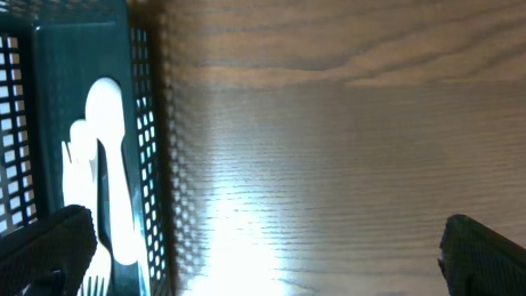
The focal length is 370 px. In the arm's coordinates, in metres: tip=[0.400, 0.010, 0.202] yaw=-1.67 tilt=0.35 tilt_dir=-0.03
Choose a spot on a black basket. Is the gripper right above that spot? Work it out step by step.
Black basket: pixel (29, 34)
Where the gripper would land: (272, 124)
Error right in the picture ≈ -0.196 m
Error up in the picture ≈ 0.072 m
Picture right, in the arm's axes = (cos(yaw), sin(yaw)) = (cos(-1.67), sin(-1.67)) = (-0.099, -0.995)
Picture up, in the arm's axes = (-sin(yaw), cos(yaw)) = (0.995, -0.099)
Move = error right × picture right + error up × picture up = -0.196 × (-0.099, -0.995) + 0.072 × (0.995, -0.099) = (0.091, 0.188) m
Goal = tip + move = (0.400, 0.010) + (0.091, 0.188) = (0.491, 0.198) m
Length of the move = √(0.091² + 0.188²) = 0.209 m
Lined up (within 0.02 m)? 0.209 ≥ 0.02, so no
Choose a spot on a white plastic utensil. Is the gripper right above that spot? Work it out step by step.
White plastic utensil: pixel (104, 105)
Where the gripper would land: (272, 124)
Error right in the picture ≈ -0.136 m
Error up in the picture ≈ 0.016 m
Picture right, in the arm's axes = (cos(yaw), sin(yaw)) = (cos(-1.67), sin(-1.67)) = (-0.099, -0.995)
Picture up, in the arm's axes = (-sin(yaw), cos(yaw)) = (0.995, -0.099)
Move = error right × picture right + error up × picture up = -0.136 × (-0.099, -0.995) + 0.016 × (0.995, -0.099) = (0.029, 0.134) m
Goal = tip + move = (0.400, 0.010) + (0.029, 0.134) = (0.429, 0.144) m
Length of the move = √(0.029² + 0.134²) = 0.137 m
Lined up (within 0.02 m)? 0.137 ≥ 0.02, so no
